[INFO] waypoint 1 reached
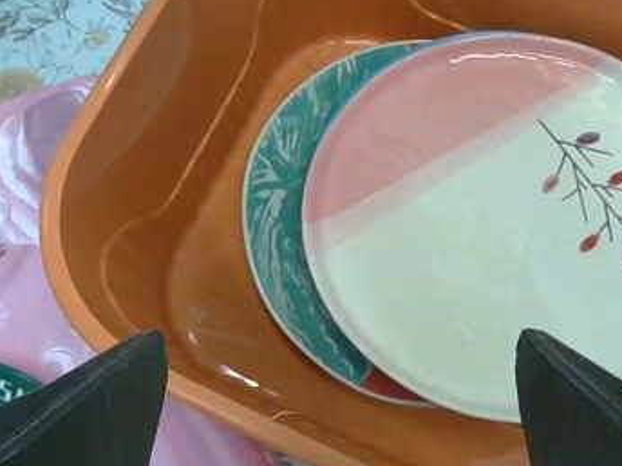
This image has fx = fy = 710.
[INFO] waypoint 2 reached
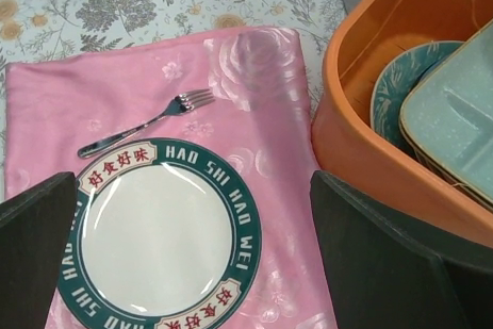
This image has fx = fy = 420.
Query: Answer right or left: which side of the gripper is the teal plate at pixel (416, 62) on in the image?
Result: right
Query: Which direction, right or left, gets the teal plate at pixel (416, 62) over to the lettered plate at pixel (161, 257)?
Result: left
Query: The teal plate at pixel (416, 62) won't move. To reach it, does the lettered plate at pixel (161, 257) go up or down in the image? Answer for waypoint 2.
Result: up
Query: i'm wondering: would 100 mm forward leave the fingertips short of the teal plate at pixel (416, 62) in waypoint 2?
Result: Yes
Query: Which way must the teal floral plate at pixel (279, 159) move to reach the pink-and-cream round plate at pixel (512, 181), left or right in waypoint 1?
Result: right
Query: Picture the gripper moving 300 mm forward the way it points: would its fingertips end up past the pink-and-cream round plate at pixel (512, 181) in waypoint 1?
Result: Yes
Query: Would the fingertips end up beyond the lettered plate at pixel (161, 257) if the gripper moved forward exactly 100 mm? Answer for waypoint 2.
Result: Yes
